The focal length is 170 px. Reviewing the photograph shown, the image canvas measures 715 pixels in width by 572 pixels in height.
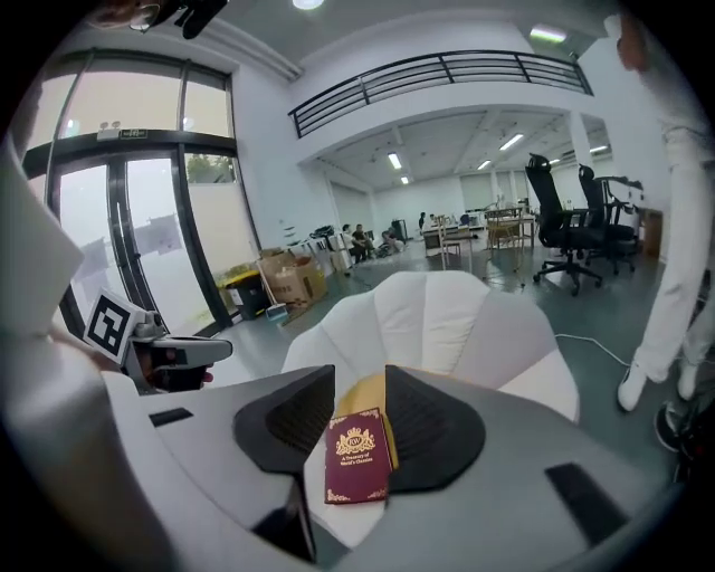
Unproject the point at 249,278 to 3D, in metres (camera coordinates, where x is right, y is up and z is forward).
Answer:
(-1.449, 0.070, 2.005)

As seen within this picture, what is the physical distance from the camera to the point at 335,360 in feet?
2.011

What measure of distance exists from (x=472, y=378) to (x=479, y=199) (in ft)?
24.473

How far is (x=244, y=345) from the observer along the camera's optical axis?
146.3 centimetres

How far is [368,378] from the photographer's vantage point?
1.939ft

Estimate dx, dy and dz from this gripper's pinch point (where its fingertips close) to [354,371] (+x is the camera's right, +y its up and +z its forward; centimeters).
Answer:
(-1.0, -28.6, 50.2)

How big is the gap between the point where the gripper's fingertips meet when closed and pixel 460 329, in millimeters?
551

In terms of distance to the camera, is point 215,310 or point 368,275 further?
point 368,275

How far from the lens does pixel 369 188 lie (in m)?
5.696

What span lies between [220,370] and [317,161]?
448.0 cm

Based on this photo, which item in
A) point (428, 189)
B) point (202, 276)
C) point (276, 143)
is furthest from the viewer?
point (428, 189)

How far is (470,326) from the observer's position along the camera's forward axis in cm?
49.2

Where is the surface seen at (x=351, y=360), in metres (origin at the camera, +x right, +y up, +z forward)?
(-0.030, -0.299, 0.625)

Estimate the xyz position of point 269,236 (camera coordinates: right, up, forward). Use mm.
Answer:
(-1416, 759, 2440)

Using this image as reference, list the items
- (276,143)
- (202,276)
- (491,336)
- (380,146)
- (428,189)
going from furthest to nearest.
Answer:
(428,189) → (380,146) → (276,143) → (202,276) → (491,336)

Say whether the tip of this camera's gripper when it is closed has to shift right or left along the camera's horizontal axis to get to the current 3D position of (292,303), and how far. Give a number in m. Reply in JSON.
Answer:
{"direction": "left", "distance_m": 0.856}

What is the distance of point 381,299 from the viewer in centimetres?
72.3

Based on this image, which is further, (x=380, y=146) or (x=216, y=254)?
(x=380, y=146)

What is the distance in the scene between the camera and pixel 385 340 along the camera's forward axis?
25.92 inches

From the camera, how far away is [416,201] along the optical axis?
594.4 centimetres

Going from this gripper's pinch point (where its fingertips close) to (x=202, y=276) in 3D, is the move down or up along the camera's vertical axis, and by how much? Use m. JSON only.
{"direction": "up", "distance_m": 0.149}

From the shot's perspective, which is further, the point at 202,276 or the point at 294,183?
the point at 294,183

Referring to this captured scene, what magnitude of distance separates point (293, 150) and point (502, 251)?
4.447 meters

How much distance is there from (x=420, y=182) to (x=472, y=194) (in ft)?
6.851

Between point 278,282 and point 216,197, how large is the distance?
1.649m

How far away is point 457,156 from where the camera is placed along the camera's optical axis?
4.234 metres

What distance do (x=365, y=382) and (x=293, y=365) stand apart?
0.904 feet
